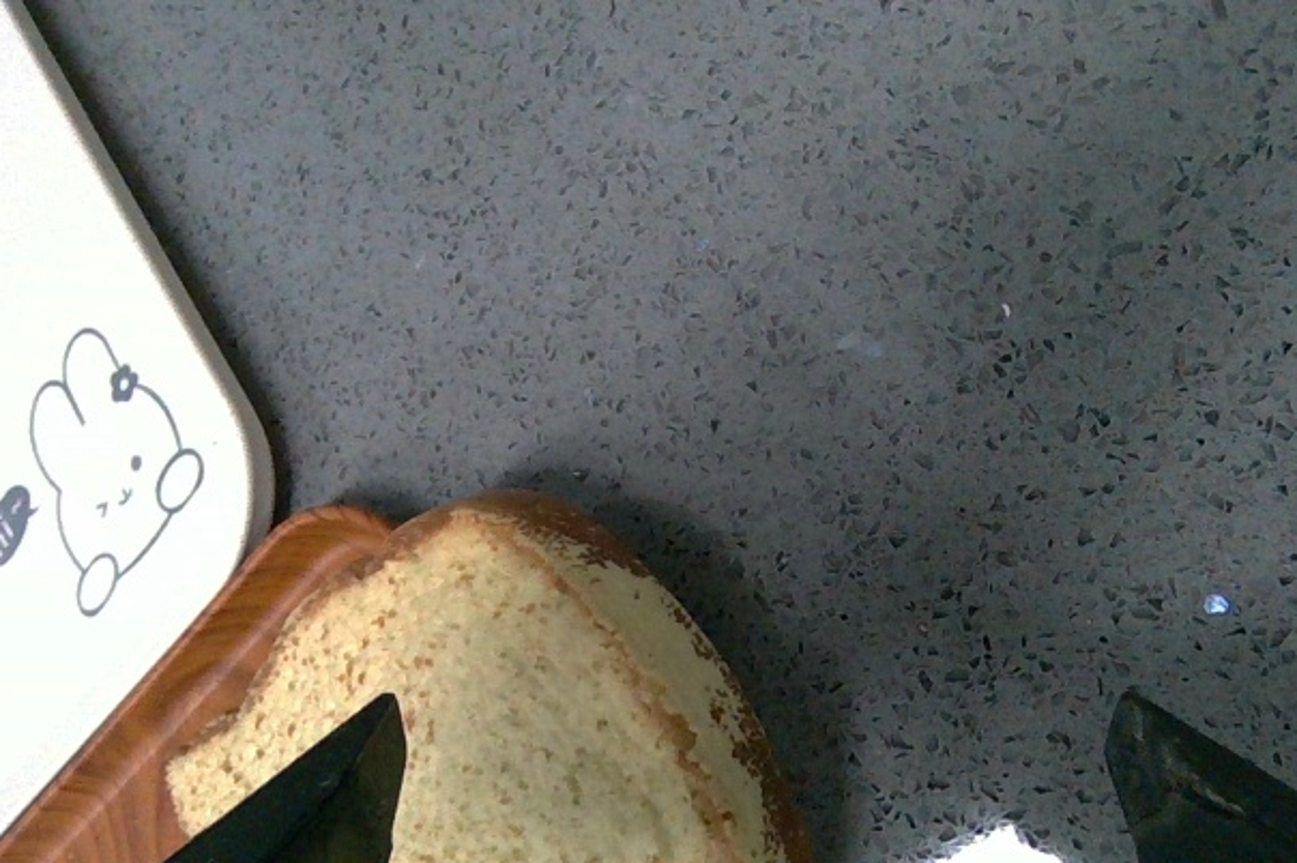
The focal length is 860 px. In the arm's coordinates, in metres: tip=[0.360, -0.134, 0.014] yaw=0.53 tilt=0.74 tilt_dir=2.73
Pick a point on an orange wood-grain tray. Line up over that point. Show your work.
Orange wood-grain tray: at (99, 829)
Where the gripper would land: (869, 667)
Offset right in the picture ≈ -0.220 m
Offset up in the picture ≈ -0.061 m
Picture right, in the arm's axes = (cos(yaw), sin(yaw)) = (cos(0.53), sin(0.53)) = (0.863, 0.506)
Picture up, in the arm's axes = (-sin(yaw), cos(yaw)) = (-0.506, 0.863)
Move = offset right × picture right + offset up × picture up = -0.220 × (0.863, 0.506) + (-0.061) × (-0.506, 0.863) = (-0.159, -0.164) m
Goal = tip + move = (0.360, -0.134) + (-0.159, -0.164) = (0.201, -0.298) m
Length of the move = √((-0.159)² + (-0.164)²) = 0.228 m
Lined up before moving (within 0.02 m)? 0.228 ≥ 0.02, so no
